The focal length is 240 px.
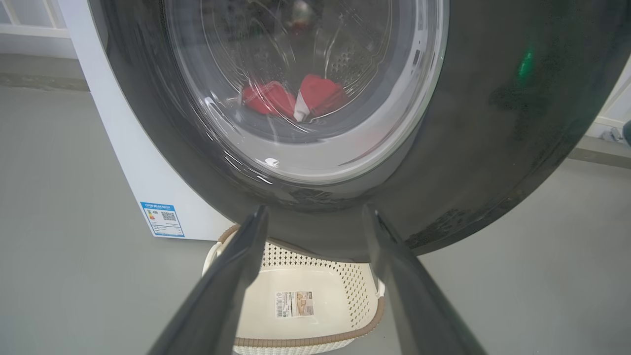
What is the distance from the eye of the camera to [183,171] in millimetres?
382

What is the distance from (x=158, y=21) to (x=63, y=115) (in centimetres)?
111.1

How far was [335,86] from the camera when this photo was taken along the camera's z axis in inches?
17.27

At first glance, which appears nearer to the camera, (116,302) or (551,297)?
(116,302)

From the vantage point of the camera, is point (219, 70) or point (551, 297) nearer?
point (219, 70)

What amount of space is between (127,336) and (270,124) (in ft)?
1.592

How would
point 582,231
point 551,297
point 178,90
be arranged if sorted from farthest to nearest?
point 582,231 → point 551,297 → point 178,90

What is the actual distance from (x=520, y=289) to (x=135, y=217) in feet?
3.569

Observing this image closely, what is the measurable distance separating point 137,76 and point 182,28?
0.291 feet

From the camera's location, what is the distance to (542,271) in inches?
28.03

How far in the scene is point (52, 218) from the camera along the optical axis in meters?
0.613

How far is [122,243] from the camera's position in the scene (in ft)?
1.941

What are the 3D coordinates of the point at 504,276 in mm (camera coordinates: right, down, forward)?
(550, 242, 681)

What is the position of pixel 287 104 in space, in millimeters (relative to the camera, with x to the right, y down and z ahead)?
(-52, -167, 458)

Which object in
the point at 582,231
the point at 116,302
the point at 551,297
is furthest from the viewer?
the point at 582,231

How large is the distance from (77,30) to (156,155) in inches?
7.89

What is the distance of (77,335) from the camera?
0.434m

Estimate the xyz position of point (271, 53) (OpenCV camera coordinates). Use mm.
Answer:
(-73, -240, 408)

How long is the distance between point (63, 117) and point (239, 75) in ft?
3.550

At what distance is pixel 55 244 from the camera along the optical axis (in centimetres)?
56.1

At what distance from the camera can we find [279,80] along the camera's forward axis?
17.27 inches

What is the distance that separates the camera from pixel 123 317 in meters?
0.470

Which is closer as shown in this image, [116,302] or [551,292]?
[116,302]
